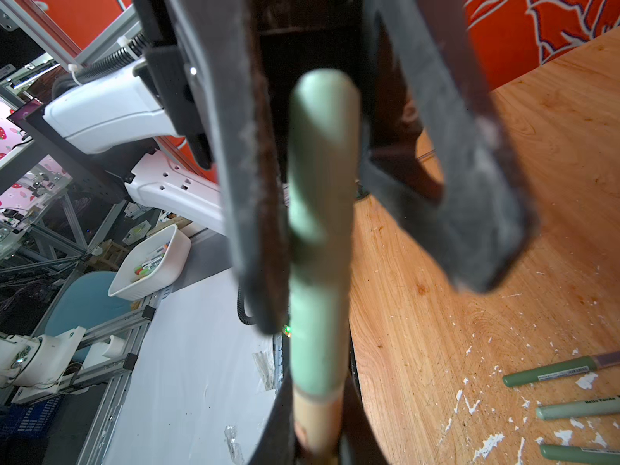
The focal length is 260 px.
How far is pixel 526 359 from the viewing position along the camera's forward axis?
27.9 cm

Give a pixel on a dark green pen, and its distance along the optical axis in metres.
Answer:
(549, 372), 0.259 metres

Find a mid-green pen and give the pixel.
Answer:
[597, 456]

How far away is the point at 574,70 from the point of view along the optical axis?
45.7 centimetres

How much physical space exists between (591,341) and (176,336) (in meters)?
0.67

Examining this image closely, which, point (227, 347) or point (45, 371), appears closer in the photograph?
point (227, 347)

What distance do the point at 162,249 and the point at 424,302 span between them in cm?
73.2

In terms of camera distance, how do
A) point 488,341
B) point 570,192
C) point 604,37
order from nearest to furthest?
point 488,341 < point 570,192 < point 604,37

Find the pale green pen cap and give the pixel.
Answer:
(323, 202)

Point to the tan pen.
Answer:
(316, 419)

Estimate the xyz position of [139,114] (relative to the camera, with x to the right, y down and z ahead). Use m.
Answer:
(-0.181, -0.116, 0.278)

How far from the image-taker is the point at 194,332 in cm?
56.6

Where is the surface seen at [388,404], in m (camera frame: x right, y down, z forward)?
(0.097, 0.196, 0.320)

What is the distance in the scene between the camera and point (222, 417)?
423 mm

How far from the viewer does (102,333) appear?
71.4 cm

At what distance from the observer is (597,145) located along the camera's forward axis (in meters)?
0.36

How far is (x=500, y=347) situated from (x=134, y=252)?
93.6 cm

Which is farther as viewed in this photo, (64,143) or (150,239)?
(150,239)

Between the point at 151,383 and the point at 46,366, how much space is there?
0.35 metres

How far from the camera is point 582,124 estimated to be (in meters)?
0.39

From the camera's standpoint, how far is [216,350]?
507mm
